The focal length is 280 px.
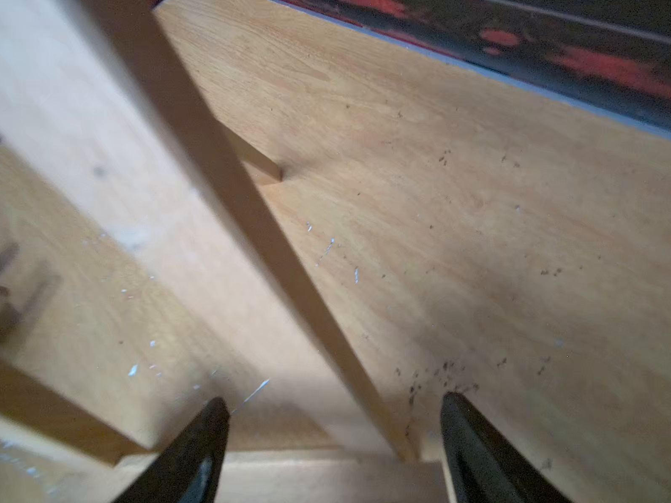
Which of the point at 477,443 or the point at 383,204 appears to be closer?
the point at 477,443

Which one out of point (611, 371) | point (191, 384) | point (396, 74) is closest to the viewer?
point (611, 371)

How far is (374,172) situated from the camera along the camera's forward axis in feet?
0.780

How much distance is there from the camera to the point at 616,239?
0.627 feet

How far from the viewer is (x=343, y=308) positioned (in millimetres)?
199

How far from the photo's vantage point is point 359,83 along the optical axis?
0.280m

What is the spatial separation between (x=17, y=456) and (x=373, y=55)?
43.1 cm

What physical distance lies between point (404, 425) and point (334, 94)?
268mm

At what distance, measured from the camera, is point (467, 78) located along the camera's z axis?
0.262 meters

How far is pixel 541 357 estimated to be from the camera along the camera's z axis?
6.77 inches

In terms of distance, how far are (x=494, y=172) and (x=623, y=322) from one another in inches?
4.63

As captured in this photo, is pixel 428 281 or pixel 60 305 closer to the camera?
pixel 428 281

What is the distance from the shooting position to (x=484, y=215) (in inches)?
8.27

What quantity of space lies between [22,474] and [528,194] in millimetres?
404

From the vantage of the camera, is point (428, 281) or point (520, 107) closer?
point (428, 281)

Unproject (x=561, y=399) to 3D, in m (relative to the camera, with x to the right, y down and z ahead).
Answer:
(0.125, 0.077, 0.163)

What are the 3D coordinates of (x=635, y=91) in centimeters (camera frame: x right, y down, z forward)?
(22.3, -11.1, 21.9)

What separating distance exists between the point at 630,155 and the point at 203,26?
1.540ft

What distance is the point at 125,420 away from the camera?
193 mm

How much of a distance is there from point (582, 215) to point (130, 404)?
0.338 metres

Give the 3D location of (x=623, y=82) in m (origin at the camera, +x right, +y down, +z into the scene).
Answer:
(0.215, -0.118, 0.220)

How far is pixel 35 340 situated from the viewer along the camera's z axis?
0.229 metres

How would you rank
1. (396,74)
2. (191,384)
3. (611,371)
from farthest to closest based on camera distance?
(396,74)
(191,384)
(611,371)
